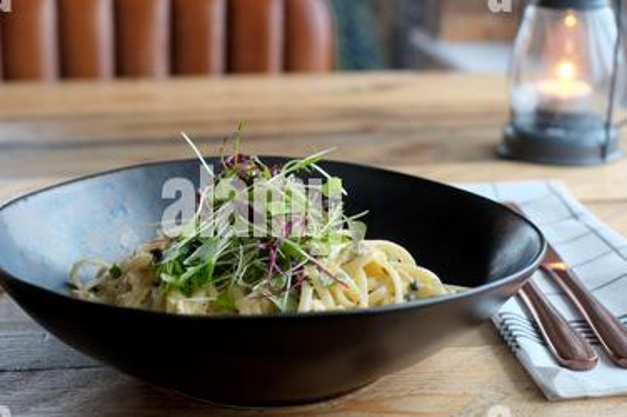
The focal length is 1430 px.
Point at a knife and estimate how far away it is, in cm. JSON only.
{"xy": [557, 331], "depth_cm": 69.8}
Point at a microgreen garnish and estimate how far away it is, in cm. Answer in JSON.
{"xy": [267, 239], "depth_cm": 67.0}
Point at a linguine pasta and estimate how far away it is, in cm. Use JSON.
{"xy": [260, 251], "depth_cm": 66.4}
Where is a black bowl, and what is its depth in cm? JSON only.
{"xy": [274, 339], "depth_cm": 58.1}
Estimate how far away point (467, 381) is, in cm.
66.4
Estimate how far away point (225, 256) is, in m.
0.671
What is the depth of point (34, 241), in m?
0.723
